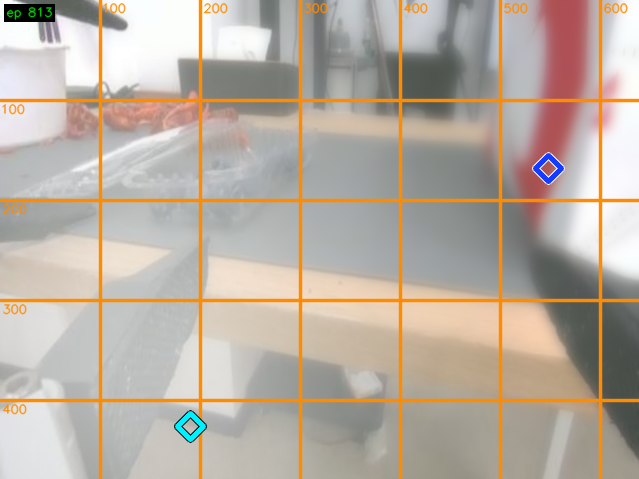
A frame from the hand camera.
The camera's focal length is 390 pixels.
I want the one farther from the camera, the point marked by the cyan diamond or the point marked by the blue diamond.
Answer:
the point marked by the cyan diamond
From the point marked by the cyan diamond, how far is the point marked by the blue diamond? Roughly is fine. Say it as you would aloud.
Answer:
one hundred seventeen centimetres
